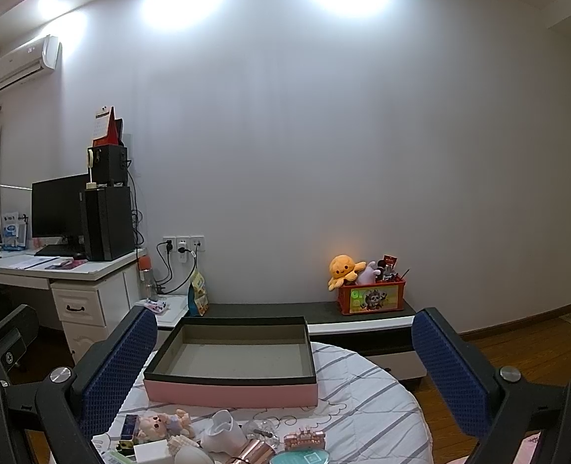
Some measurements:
How far is the shallow pink-sided cardboard box @ (234, 395) from the round striped-cloth table @ (378, 410)? Tell me briefly.
Best guess: 0.2 m.
How far is the copper-coloured metal cup @ (251, 462) from the point at (105, 42)? Tell me briefly.
Best guess: 2.2 m.
How far is the point at (111, 451) from the point at (353, 83)? Tell me briefly.
Best guess: 1.7 m.
How far is the point at (93, 179) from the point at (304, 179)? Tell me briefly.
Best guess: 1.1 m.
How far is the point at (317, 226) from the point at (162, 185)? Tell me briefly.
Best guess: 0.9 m.
How far is the round striped-cloth table @ (378, 410) from where the picture was taken? Tell me briefly.
Around 0.4 m.
Quick one: the point at (162, 185) nearer the lens than the shallow pink-sided cardboard box @ (234, 395)? True or false?
false
